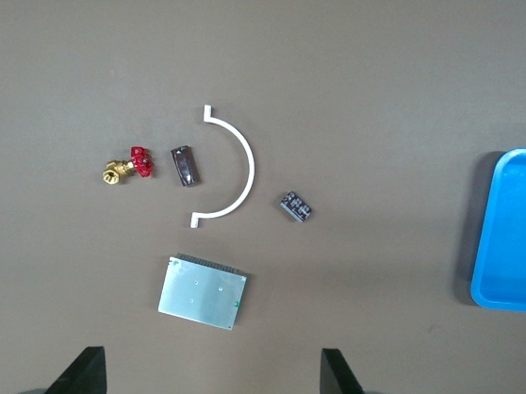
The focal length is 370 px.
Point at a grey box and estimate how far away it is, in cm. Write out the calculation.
Location: (202, 291)
Endpoints: (164, 281), (240, 301)
Span in the image = √((240 − 164)² + (301 − 281)²) = 79 px
True span ≈ 13.2 cm
Depth = focal length × true span / span in the image = 370 × 13.2 / 79 = 61.8 cm
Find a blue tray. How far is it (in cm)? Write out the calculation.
Location: (503, 270)
Endpoints: (502, 156), (502, 308)
Span in the image = 308 − 156 = 152 px
True span ≈ 25.2 cm
Depth = focal length × true span / span in the image = 370 × 25.2 / 152 = 61.3 cm
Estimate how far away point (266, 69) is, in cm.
58.2
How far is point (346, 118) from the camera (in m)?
0.59
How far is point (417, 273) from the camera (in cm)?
63.1
